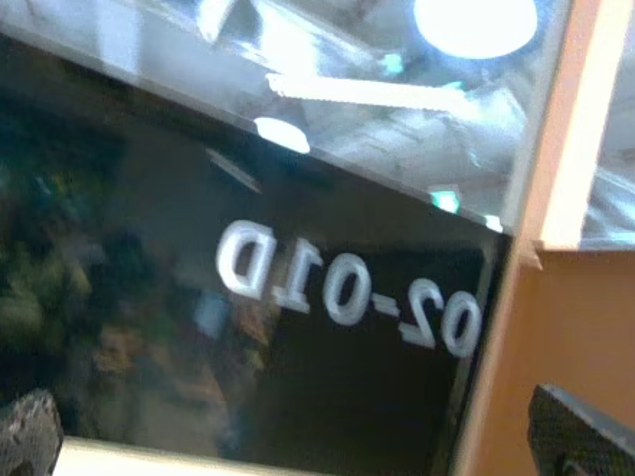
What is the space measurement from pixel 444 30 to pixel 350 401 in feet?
1.858

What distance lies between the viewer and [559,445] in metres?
0.082

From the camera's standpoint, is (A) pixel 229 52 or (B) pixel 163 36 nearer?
(B) pixel 163 36

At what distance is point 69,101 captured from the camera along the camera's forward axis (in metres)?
0.501

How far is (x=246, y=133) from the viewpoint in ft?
1.931

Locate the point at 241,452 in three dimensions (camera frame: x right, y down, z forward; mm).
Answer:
(-99, 277, 592)

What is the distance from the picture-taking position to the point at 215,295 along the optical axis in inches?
22.60

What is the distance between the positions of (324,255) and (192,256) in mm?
179

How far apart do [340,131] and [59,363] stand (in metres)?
0.456

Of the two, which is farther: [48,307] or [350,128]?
[350,128]

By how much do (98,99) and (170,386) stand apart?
1.138 ft

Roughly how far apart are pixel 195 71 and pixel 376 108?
260 mm

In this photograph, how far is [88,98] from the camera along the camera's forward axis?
1.670 feet

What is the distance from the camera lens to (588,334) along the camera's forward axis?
0.628m

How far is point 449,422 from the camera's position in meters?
0.738

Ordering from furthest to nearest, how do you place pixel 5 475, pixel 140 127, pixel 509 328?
1. pixel 509 328
2. pixel 140 127
3. pixel 5 475

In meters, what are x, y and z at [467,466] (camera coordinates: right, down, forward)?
(0.227, 0.350, 0.724)

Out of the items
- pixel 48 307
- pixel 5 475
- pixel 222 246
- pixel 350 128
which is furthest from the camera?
pixel 350 128

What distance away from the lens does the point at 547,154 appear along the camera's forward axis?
743 millimetres

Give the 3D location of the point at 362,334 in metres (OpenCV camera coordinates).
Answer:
(0.061, 0.136, 0.666)

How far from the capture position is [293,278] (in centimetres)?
61.9

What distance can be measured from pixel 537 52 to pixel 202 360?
0.703 m

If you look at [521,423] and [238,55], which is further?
[521,423]
